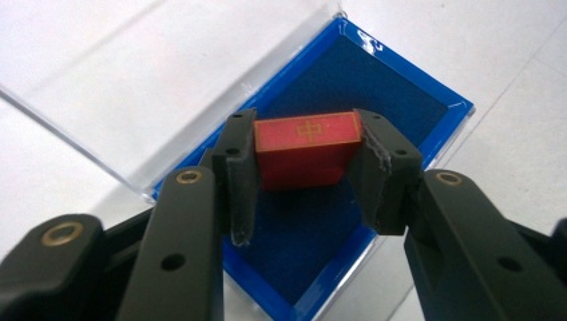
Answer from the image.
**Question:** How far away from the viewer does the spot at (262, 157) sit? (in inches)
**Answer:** 3.3 in.

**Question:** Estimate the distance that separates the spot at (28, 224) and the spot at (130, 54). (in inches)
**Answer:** 3.9 in.

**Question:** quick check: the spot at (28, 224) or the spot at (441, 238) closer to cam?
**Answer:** The spot at (441, 238).

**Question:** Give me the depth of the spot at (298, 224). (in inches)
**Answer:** 4.7 in.

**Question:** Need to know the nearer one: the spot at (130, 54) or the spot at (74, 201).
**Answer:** The spot at (74, 201).

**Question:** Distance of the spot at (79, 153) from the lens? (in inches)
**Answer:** 5.6 in.

